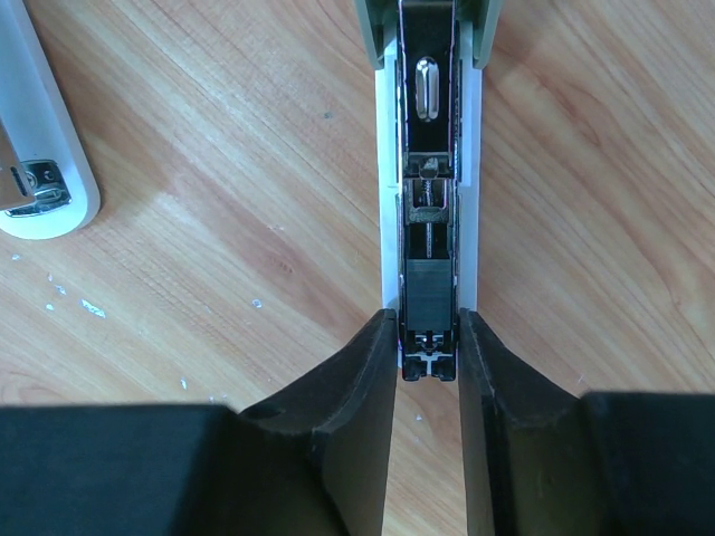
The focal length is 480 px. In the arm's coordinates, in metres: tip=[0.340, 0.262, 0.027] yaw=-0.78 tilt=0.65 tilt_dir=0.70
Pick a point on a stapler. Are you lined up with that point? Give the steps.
Stapler: pixel (25, 178)
Spot straight below the gripper: (407, 323)
Offset right in the picture ≈ -0.102 m
Offset up in the picture ≈ 0.046 m
Picture right, in the arm's axes = (cos(yaw), sin(yaw)) = (cos(-0.78), sin(-0.78)) = (0.711, -0.703)
Picture up, in the arm's axes = (-sin(yaw), cos(yaw)) = (0.703, 0.711)
Move = offset right × picture right + offset up × picture up = -0.102 × (0.711, -0.703) + 0.046 × (0.703, 0.711) = (-0.040, 0.104) m
Goal = tip + move = (0.340, 0.262) + (-0.040, 0.104) = (0.300, 0.366) m
Length of the move = √((-0.040)² + 0.104²) = 0.111 m
Lined up (within 0.02 m)? 0.111 ≥ 0.02, so no
